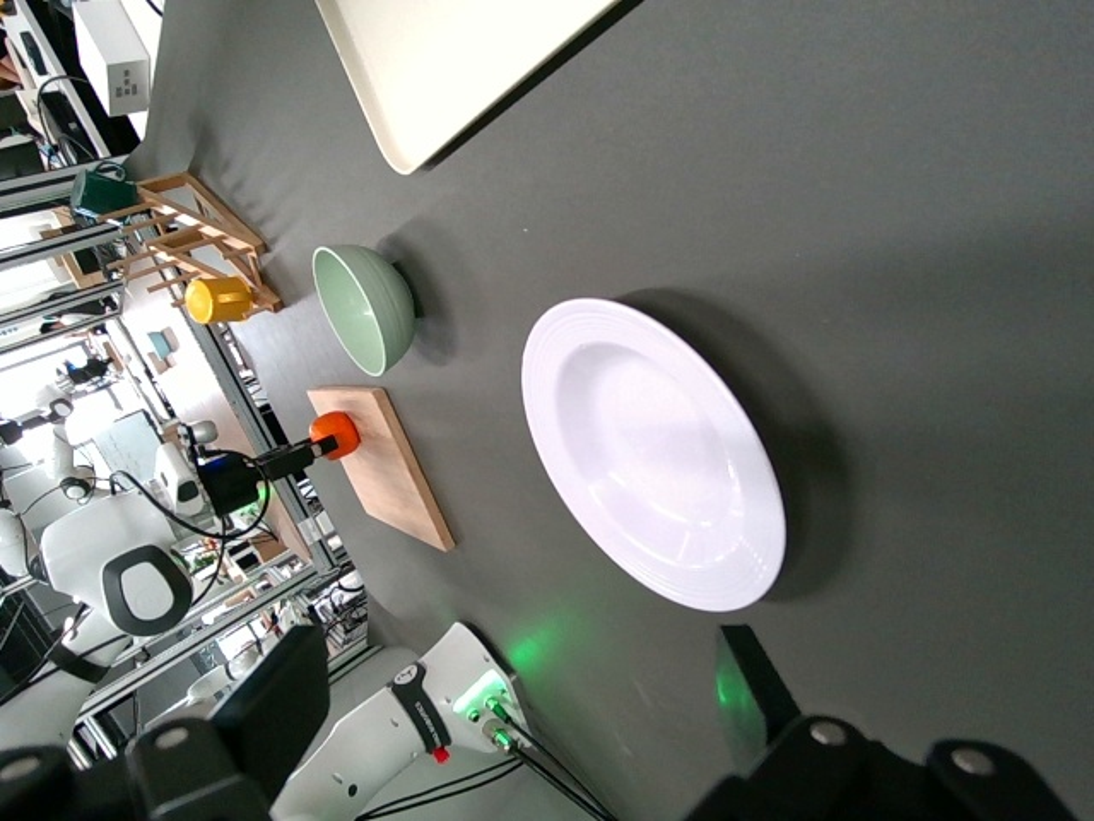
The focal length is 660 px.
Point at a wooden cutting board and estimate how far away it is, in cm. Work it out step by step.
Location: (385, 474)
Edges: (343, 387), (417, 538)
Span in pixels = sqrt((417 - 343)**2 + (538 - 387)**2) = 168 px
Real span ~ 24.3 cm
Distance = focal length * real span / span in pixels = 660 * 24.3 / 168 = 95.5 cm
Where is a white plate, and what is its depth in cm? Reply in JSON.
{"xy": [652, 452], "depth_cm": 44.3}
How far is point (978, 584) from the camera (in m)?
0.31
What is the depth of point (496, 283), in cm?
51.4
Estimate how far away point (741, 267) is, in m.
0.33
